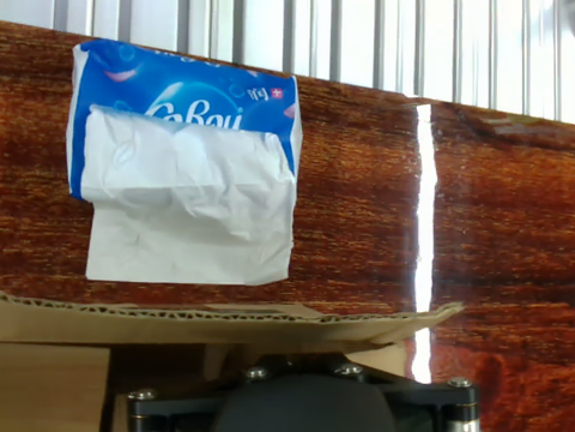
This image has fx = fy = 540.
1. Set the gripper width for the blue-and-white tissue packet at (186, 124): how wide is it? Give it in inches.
5.4 inches.
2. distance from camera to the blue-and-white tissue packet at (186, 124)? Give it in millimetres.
337 millimetres.
